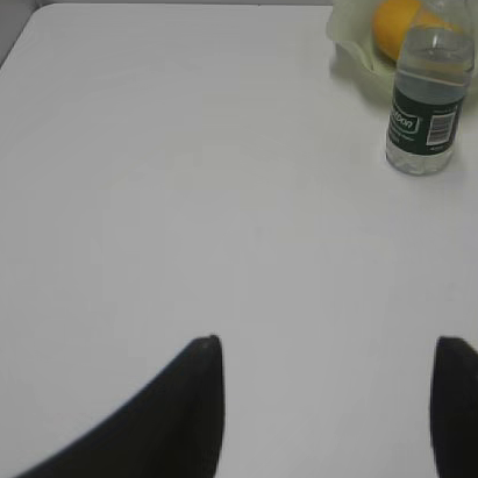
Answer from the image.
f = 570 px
From the gripper's perspective, how far above or below its aim is the bottle?
a: 4.1 cm up b: 4.1 cm down
Answer: a: 4.1 cm up
Is the bottle left or right of the robot hand?
a: left b: right
Answer: b: right
Is the gripper going to be short of the bottle even after moving 10 cm in the direction it points?
a: No b: Yes
Answer: b: Yes
